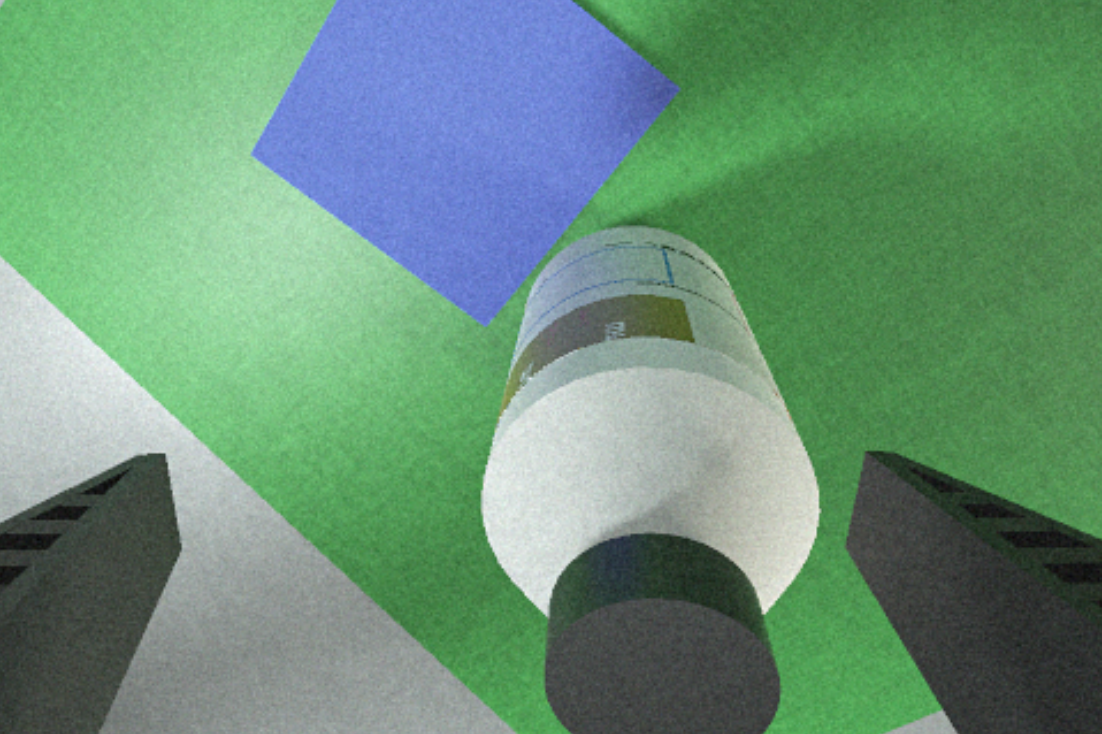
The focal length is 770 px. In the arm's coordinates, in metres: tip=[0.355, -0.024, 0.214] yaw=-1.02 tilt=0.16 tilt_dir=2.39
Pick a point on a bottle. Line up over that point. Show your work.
Bottle: at (649, 500)
Going straight down, the gripper lands at: (556, 253)
Gap right in the picture ≈ 0.019 m
Gap up in the picture ≈ -0.003 m
Picture right, in the arm's axes = (cos(yaw), sin(yaw)) = (cos(-1.02), sin(-1.02)) = (0.523, -0.852)
Picture up, in the arm's axes = (-sin(yaw), cos(yaw)) = (0.852, 0.523)
Move = gap right × picture right + gap up × picture up = 0.019 × (0.523, -0.852) + (-0.003) × (0.852, 0.523) = (0.007, -0.018) m
Target = tip + move = (0.355, -0.024) + (0.007, -0.018) = (0.362, -0.042) m
Length of the move = √(0.007² + (-0.018)²) = 0.019 m
Lined up already (within 0.02 m)? 0.019 < 0.02, so yes
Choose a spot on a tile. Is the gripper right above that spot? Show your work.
Tile: at (458, 104)
Going straight down, the gripper lands at: (556, 253)
Gap right in the picture ≈ -0.025 m
Gap up in the picture ≈ 0.039 m
Picture right, in the arm's axes = (cos(yaw), sin(yaw)) = (cos(-1.02), sin(-1.02)) = (0.523, -0.852)
Picture up, in the arm's axes = (-sin(yaw), cos(yaw)) = (0.852, 0.523)
Move = gap right × picture right + gap up × picture up = -0.025 × (0.523, -0.852) + 0.039 × (0.852, 0.523) = (0.020, 0.042) m
Target = tip + move = (0.355, -0.024) + (0.020, 0.042) = (0.375, 0.018) m
Length of the move = √(0.020² + 0.042²) = 0.047 m
Lined up (within 0.02 m)? 0.047 ≥ 0.02, so no
